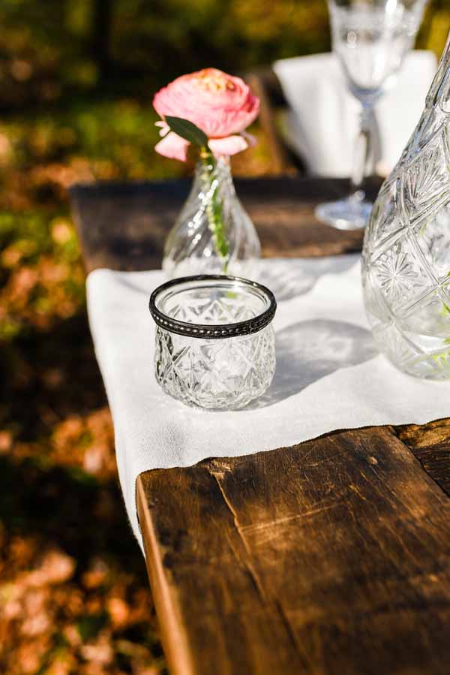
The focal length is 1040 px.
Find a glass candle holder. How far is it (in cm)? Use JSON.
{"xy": [214, 339], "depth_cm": 63.0}
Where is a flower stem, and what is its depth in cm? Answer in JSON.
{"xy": [215, 208], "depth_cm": 78.1}
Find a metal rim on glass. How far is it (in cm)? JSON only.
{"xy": [213, 328], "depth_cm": 62.3}
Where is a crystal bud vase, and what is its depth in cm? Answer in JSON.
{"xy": [212, 227], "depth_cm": 78.1}
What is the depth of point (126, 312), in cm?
76.4
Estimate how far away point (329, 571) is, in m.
0.555
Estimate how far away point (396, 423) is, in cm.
65.1
